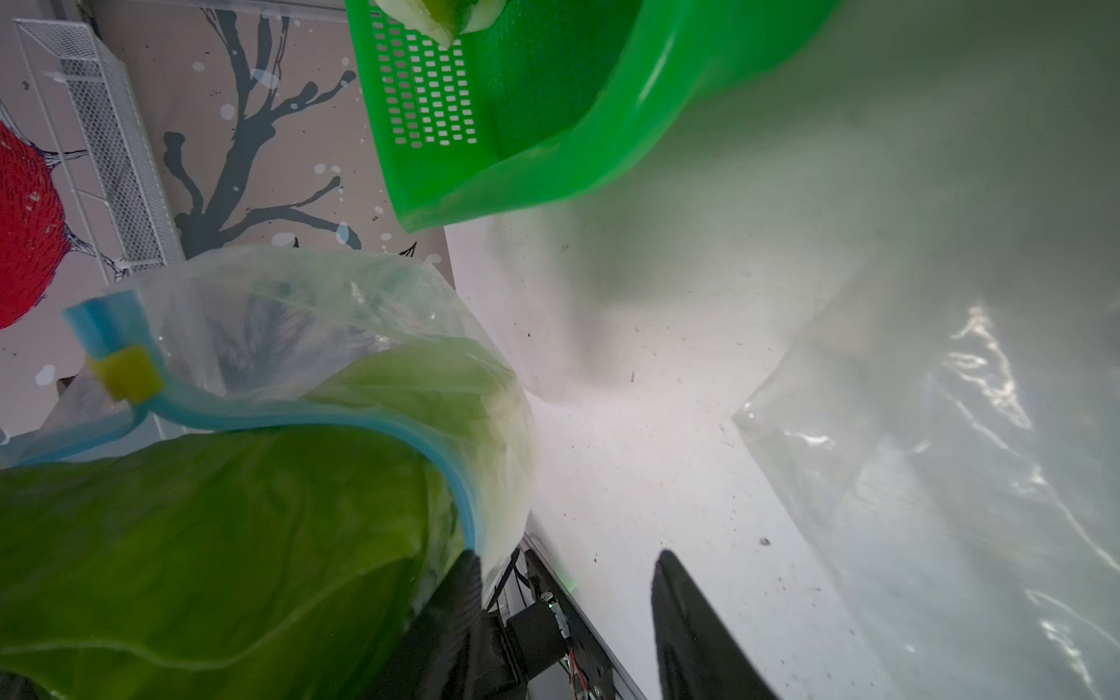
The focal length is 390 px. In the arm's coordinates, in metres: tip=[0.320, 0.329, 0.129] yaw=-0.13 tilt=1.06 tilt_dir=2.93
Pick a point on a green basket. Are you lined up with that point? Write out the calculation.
Green basket: pixel (624, 69)
Spot straight below the gripper: (839, 428)
Error right in the image ≈ -0.012 m
Error up in the image ≈ 0.100 m
Image right, in the arm's axes = (cos(yaw), sin(yaw)) = (cos(-0.13), sin(-0.13)) = (0.992, -0.130)
Image up, in the arm's axes = (-sin(yaw), cos(yaw)) = (0.130, 0.992)
Move = error right × image right + error up × image up = -0.012 × (0.992, -0.130) + 0.100 × (0.130, 0.992) = (0.001, 0.101) m
New position = tip + move = (0.320, 0.329) + (0.001, 0.101) = (0.321, 0.430) m
Distance to move = √(0.001² + 0.101²) = 0.101 m
Lined up (within 0.02 m)? 0.101 ≥ 0.02, so no
